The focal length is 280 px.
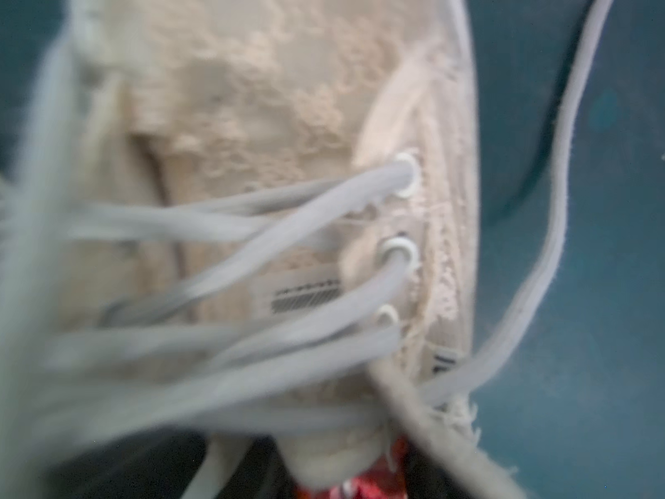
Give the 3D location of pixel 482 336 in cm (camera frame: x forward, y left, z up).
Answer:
(11.3, -6.1, -3.3)

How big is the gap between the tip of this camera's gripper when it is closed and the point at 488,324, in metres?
0.066

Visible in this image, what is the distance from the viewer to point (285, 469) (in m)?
0.064

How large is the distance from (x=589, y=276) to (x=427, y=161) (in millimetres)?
96

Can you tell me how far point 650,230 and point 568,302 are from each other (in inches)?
1.54

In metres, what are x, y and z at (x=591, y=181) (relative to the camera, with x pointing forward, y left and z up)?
(0.101, -0.096, 0.024)

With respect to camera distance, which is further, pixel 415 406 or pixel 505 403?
pixel 505 403

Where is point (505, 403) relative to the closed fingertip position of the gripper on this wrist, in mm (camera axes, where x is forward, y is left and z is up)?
(23, -72, -12)

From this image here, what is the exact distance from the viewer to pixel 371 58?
61 mm

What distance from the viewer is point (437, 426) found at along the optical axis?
0.063 m

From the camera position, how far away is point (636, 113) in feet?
0.318

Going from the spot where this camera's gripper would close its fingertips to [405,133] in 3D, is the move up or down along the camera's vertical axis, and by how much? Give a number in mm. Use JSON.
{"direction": "up", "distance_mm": 74}

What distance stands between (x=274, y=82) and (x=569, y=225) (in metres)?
0.115

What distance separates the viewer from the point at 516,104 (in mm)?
96

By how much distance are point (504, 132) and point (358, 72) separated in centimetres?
6.6

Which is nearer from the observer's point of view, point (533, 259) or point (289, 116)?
point (289, 116)

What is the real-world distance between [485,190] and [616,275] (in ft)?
0.214

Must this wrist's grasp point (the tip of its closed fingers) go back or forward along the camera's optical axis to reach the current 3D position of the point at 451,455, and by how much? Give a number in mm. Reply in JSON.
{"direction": "back", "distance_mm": 33}

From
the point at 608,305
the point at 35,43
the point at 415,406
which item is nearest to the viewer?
the point at 415,406

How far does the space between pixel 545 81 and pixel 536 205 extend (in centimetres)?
4.0

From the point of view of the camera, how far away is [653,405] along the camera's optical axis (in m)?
0.121

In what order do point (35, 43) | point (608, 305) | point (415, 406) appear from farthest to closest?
point (608, 305) → point (35, 43) → point (415, 406)

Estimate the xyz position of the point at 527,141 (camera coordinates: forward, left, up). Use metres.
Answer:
(0.098, -0.070, 0.036)

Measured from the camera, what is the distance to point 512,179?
3.97 inches

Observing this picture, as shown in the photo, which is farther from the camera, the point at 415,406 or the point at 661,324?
the point at 661,324

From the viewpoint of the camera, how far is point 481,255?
0.106 m

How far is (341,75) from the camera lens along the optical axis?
62mm
